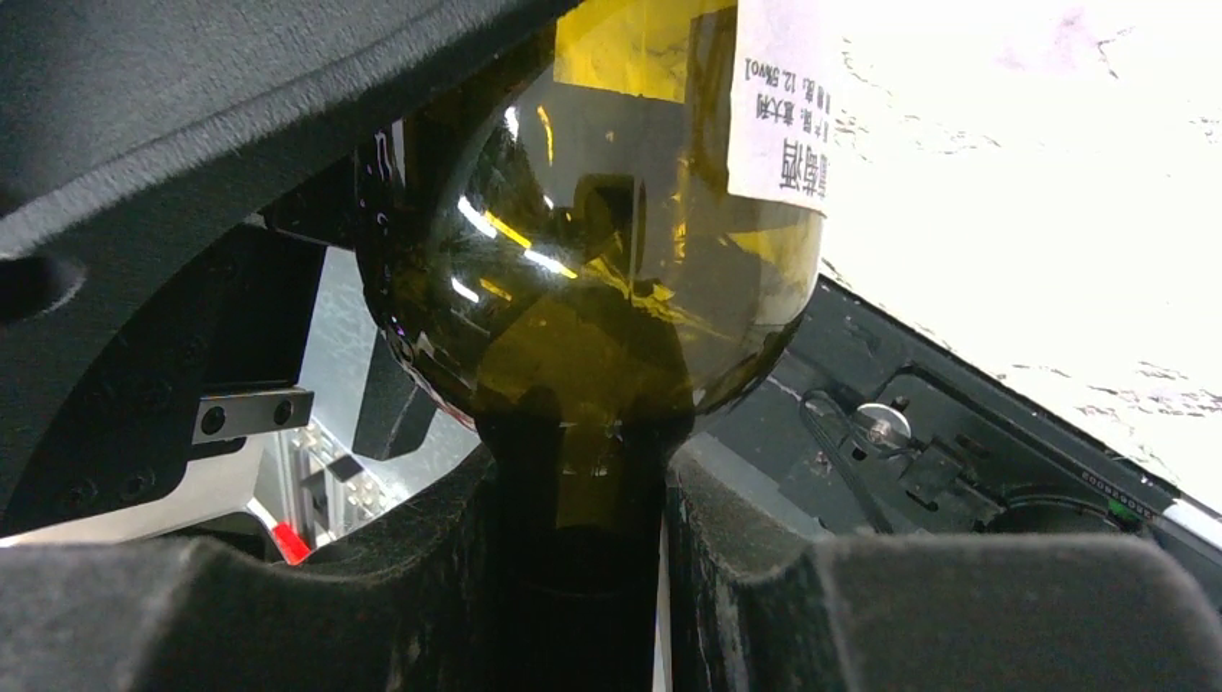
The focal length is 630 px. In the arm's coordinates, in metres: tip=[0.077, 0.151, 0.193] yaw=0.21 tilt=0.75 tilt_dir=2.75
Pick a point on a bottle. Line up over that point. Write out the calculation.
Bottle: at (587, 287)
Going straight down, the gripper lands at: (853, 239)
Offset right in the image ≈ 0.034 m, ignoring height (the point only appears left of the landing spot because of the viewpoint)
Offset up in the image ≈ 0.057 m, ignoring height (the point only appears below the landing spot because of the viewpoint)
Image right, in the arm's axes = (cos(yaw), sin(yaw)) = (cos(0.21), sin(0.21)) = (0.978, 0.208)
Image up, in the arm's axes = (-sin(yaw), cos(yaw)) = (-0.208, 0.978)
Move = offset right × image right + offset up × image up = 0.034 × (0.978, 0.208) + 0.057 × (-0.208, 0.978) = (0.021, 0.063) m
New position = tip + move = (0.077, 0.151) + (0.021, 0.063) = (0.098, 0.214) m
Distance to move = √(0.021² + 0.063²) = 0.066 m
Lined up already (within 0.02 m)? 0.066 ≥ 0.02, so no
